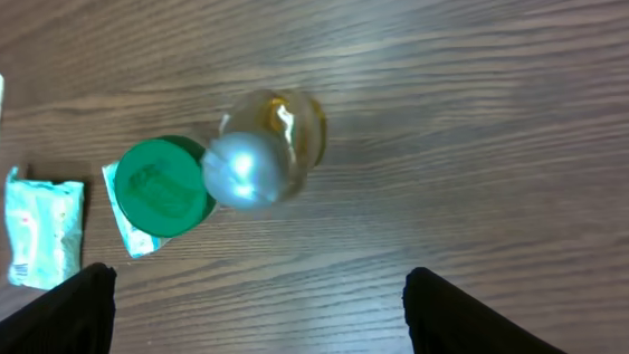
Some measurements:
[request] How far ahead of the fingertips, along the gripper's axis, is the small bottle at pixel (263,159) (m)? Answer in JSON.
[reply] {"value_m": 0.050}
